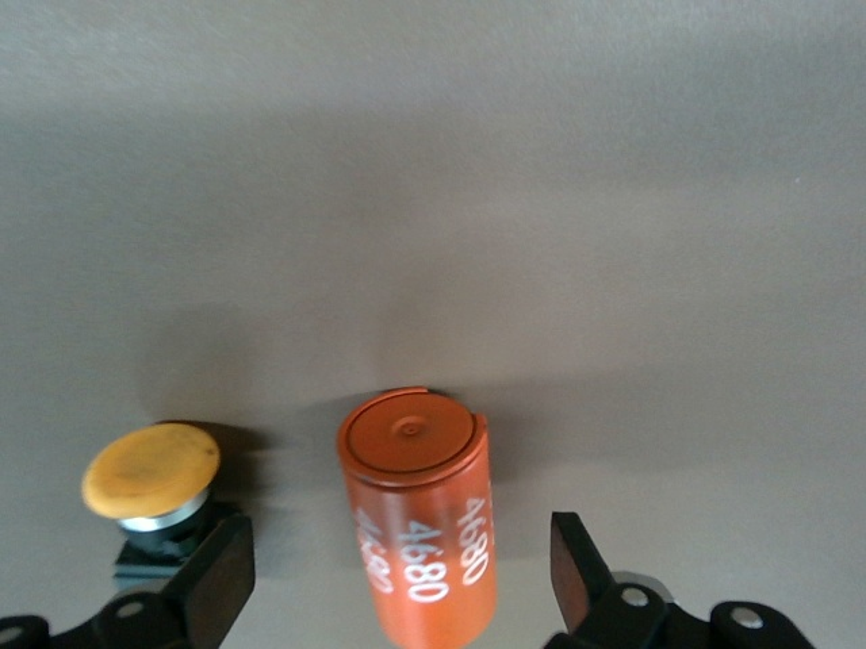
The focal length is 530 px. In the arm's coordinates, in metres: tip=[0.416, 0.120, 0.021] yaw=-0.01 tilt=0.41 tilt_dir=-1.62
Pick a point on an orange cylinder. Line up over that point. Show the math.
Orange cylinder: at (418, 527)
Where the gripper would land: (404, 528)
Gap right in the image ≈ 0.006 m
Gap up in the image ≈ 0.011 m
Image right, in the arm's axes = (cos(yaw), sin(yaw)) = (cos(-0.01), sin(-0.01)) = (1.000, -0.010)
Image up, in the arm's axes = (-sin(yaw), cos(yaw)) = (0.010, 1.000)
Move = gap right * image right + gap up * image up = 0.006 * (1.000, -0.010) + 0.011 * (0.010, 1.000) = (0.006, 0.011) m
New position = tip + move = (0.416, 0.120) + (0.006, 0.011) = (0.422, 0.131) m
Distance to move = sqrt(0.006^2 + 0.011^2) = 0.013 m
Lined up before the move (within 0.02 m)? 0.013 < 0.02, so yes
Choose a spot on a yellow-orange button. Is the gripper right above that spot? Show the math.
Yellow-orange button: at (149, 475)
Where the gripper would land: (404, 528)
Gap right in the image ≈ -0.080 m
Gap up in the image ≈ 0.015 m
Image right, in the arm's axes = (cos(yaw), sin(yaw)) = (cos(-0.01), sin(-0.01)) = (1.000, -0.010)
Image up, in the arm's axes = (-sin(yaw), cos(yaw)) = (0.010, 1.000)
Move = gap right * image right + gap up * image up = -0.080 * (1.000, -0.010) + 0.015 * (0.010, 1.000) = (-0.080, 0.016) m
New position = tip + move = (0.416, 0.120) + (-0.080, 0.016) = (0.336, 0.136) m
Distance to move = sqrt((-0.080)^2 + 0.016^2) = 0.082 m
Lined up (within 0.02 m)? 0.082 >= 0.02, so no
